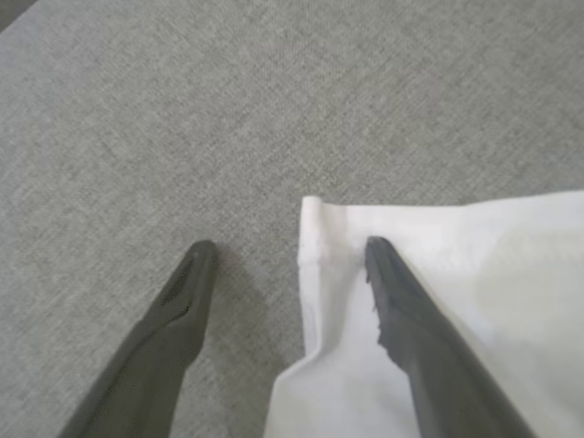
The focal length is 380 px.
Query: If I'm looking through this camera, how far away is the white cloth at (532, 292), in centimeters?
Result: 9.0 centimeters from the camera.
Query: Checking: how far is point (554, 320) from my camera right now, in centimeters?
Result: 8.8 centimeters, roughly.
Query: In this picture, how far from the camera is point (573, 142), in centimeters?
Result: Roughly 9.4 centimeters.
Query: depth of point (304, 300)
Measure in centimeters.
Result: I'd say 9.4 centimeters.
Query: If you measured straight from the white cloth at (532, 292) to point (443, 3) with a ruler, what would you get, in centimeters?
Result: 8.1 centimeters
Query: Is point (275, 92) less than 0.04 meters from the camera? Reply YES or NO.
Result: NO
